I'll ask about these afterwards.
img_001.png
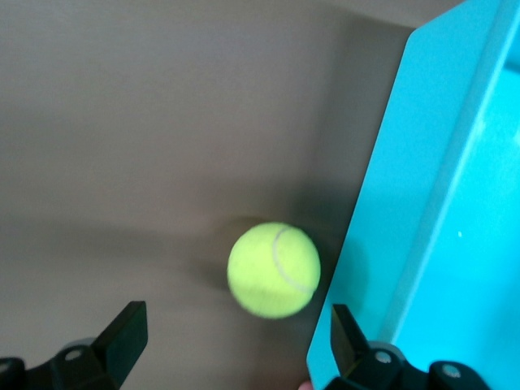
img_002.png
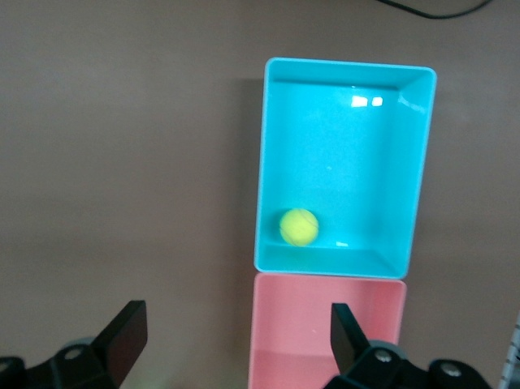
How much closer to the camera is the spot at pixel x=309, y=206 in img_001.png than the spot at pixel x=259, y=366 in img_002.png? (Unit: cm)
37.0 cm
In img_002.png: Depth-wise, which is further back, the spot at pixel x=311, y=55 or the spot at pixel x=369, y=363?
the spot at pixel x=311, y=55
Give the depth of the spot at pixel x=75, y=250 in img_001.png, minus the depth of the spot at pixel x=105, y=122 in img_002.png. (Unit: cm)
-31.9 cm
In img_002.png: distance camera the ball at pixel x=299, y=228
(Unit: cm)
52.5 cm
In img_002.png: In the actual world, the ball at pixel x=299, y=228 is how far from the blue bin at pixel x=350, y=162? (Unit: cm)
15.5 cm
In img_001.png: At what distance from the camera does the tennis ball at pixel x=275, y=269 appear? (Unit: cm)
21.5 cm
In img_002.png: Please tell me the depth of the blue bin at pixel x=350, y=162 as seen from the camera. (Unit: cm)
56.5 cm
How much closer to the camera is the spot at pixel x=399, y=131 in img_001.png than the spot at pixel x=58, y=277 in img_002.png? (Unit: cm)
39.3 cm
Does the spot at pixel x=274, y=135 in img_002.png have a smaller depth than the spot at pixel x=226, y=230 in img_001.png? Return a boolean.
false
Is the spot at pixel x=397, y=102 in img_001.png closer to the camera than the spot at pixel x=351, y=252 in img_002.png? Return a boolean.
true
